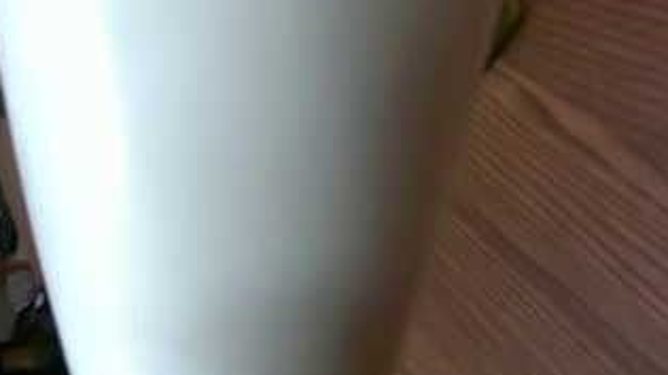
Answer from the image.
<question>Give me the range from the camera to point (641, 111).
A. 0.078 m
B. 0.128 m
C. 0.344 m
D. 0.210 m</question>
<answer>C.</answer>
<question>How do point (236, 136) and point (594, 359) compare, which is closer to the camera?
A. point (594, 359)
B. point (236, 136)</question>
<answer>B.</answer>
<question>What's the z-distance of point (522, 318) from the camera?
A. 0.363 m
B. 0.182 m</question>
<answer>A.</answer>
<question>So how far away from us is point (550, 367) in this picture?
A. 0.087 m
B. 0.174 m
C. 0.351 m
D. 0.043 m</question>
<answer>C.</answer>
<question>Distance of point (552, 75) from the lens?
A. 0.662 m
B. 0.374 m
C. 1.169 m</question>
<answer>B.</answer>
<question>distance from camera to point (454, 278)?
A. 0.390 m
B. 1.251 m
C. 0.698 m</question>
<answer>A.</answer>
<question>need distance point (641, 111) to point (454, 278)
A. 0.124 m
B. 0.061 m</question>
<answer>A.</answer>
